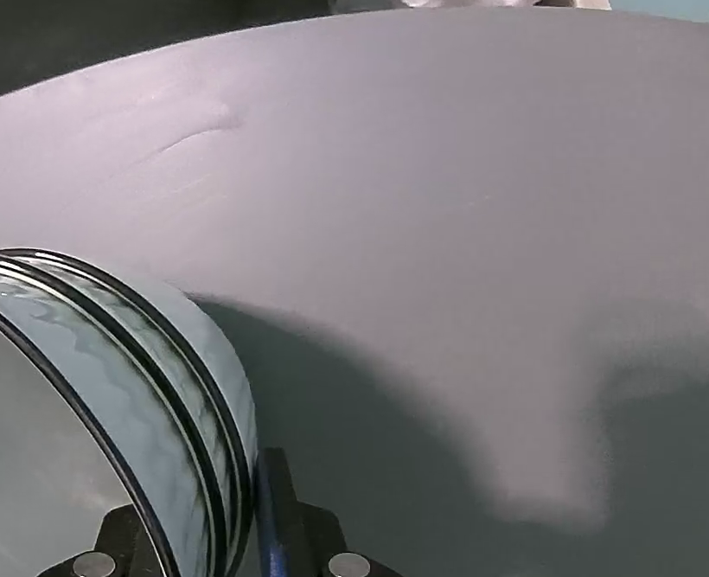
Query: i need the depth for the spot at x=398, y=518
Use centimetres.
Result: 17.6 centimetres
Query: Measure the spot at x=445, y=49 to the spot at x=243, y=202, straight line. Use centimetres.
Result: 8.5 centimetres
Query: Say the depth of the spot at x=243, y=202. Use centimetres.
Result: 17.3 centimetres
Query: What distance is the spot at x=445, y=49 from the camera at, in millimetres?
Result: 162 millimetres
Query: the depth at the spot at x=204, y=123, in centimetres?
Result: 17.2 centimetres
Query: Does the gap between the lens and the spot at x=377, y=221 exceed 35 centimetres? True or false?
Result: false
